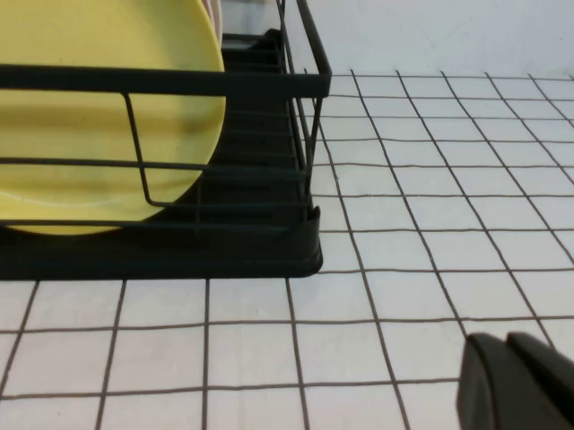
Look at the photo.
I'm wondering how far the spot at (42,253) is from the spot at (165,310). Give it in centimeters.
approx 8.2 centimeters
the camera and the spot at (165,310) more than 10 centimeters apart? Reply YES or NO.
YES.
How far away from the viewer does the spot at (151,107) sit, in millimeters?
About 328 millimeters from the camera.
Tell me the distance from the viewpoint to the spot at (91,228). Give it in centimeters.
Roughly 33.6 centimeters from the viewpoint.
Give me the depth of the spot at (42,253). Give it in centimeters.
Close to 32.6 centimeters.
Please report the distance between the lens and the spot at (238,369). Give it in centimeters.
Its depth is about 29.3 centimeters.
